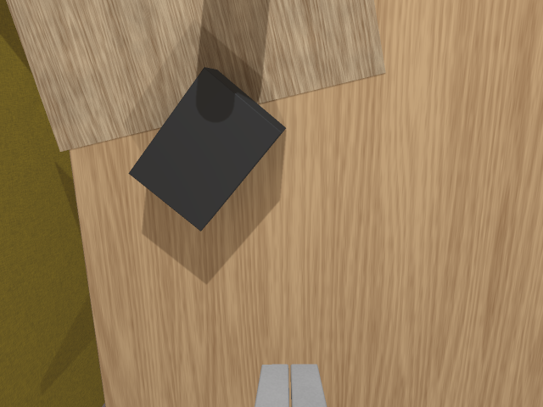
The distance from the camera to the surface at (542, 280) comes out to 16.7 in.
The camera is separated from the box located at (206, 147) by 14.9 in.
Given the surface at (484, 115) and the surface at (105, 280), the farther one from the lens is the surface at (105, 280).
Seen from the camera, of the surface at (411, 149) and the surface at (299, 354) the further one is the surface at (299, 354).
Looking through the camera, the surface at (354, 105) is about 15.7 in away.
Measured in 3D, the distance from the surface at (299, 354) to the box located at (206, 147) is 10.4 in.
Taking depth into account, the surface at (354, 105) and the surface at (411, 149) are 2.8 in apart.
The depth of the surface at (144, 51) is 16.1 in.
